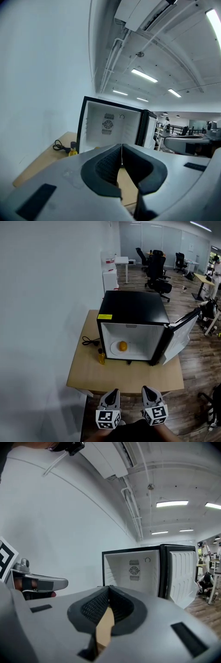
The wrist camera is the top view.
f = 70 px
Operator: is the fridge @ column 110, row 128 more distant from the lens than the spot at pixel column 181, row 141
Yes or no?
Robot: Yes
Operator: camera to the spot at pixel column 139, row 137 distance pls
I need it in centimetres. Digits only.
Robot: 42.2
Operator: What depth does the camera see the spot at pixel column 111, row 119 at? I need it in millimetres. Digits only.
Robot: 617
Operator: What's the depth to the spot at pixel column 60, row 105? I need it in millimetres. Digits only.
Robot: 651
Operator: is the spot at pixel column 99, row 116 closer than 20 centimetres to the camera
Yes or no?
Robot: No
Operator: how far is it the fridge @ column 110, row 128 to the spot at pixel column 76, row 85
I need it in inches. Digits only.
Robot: 32.1
